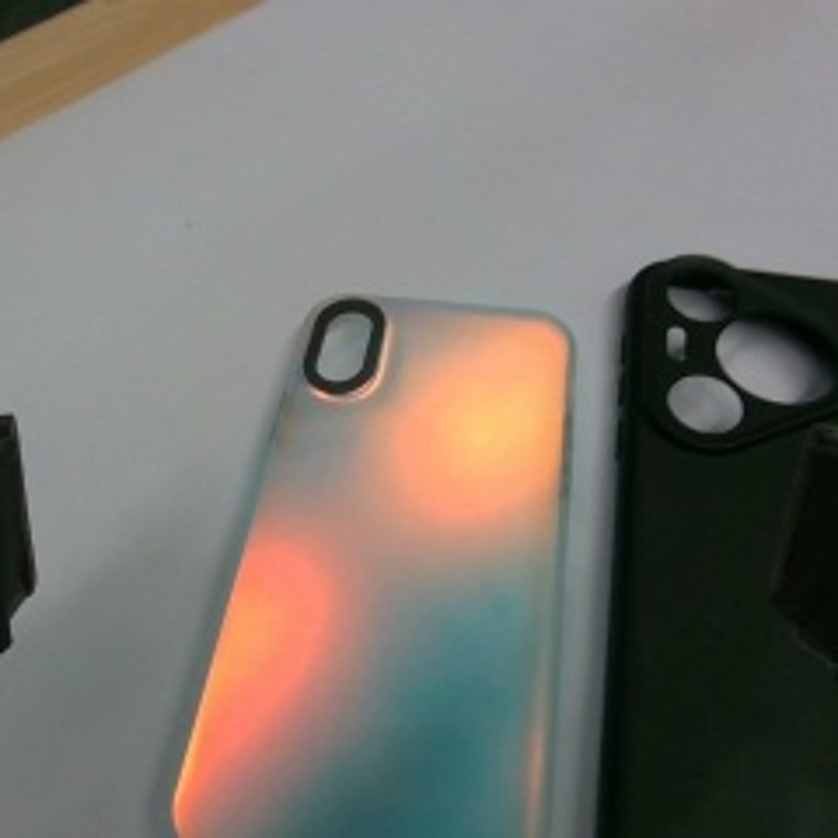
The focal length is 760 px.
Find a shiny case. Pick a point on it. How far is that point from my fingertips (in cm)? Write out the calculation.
Where the fingertips would meet: at (396, 470), depth: about 11.4 cm
Shiny case: at (396, 560), depth: about 17.9 cm
Forward = object depth - fingertip depth = 17.9 - 11.4 = 6.5 cm
Right of the fingertips: about 0.6 cm
Down from the fingertips: about 2.6 cm
Straight-line distance = sqrt(forward^2 + right^2 + down^2) = sqrt(6.5^2 + 0.6^2 + 2.6^2) = 7.0 cm
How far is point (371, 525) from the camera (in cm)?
18.3
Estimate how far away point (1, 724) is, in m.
0.17
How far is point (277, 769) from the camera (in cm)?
15.7
